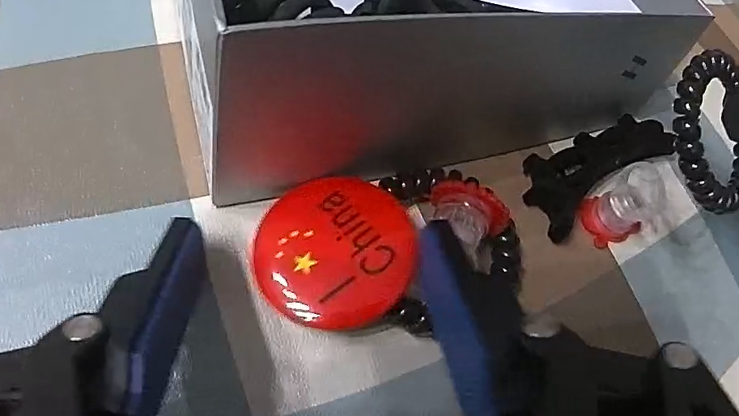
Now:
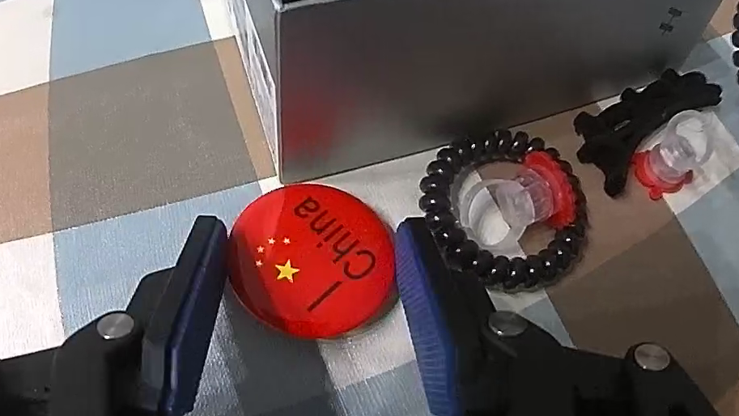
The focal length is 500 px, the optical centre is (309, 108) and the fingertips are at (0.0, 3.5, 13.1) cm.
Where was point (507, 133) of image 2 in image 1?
[451, 169]
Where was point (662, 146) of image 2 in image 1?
[612, 194]
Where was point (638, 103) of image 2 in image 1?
[591, 148]
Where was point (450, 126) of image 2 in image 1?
[391, 159]
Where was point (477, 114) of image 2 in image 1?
[420, 148]
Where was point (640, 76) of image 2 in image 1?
[596, 119]
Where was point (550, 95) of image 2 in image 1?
[499, 134]
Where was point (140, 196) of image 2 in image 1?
[69, 203]
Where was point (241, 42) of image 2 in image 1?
[186, 50]
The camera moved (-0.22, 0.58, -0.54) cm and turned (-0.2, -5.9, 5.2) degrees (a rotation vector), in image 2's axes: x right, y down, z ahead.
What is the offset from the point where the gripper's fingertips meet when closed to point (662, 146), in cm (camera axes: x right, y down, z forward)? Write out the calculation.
Same point in image 1: (612, 194)
Lens distortion: too large to triangulate
Estimated depth ≈ 14.0 cm
Right of the camera ≈ 12.1 cm
Down from the camera ≈ 1.3 cm
From the fingertips = (right, down, depth) − fingertips = (12.1, 1.3, 14.0) − (0.0, 3.5, 13.1) = (12.1, -2.2, 0.9) cm
Would the fingertips close on that exact spot? no
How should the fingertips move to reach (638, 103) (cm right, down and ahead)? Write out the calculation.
Same point in image 1: (591, 148)
Lens distortion: too large to triangulate
Estimated depth ≈ 15.5 cm
Right of the camera ≈ 12.1 cm
Down from the camera ≈ -0.2 cm
From the fingertips = (right, down, depth) − fingertips = (12.1, -0.2, 15.5) − (0.0, 3.5, 13.1) = (12.1, -3.7, 2.4) cm
Would the fingertips close on that exact spot? no
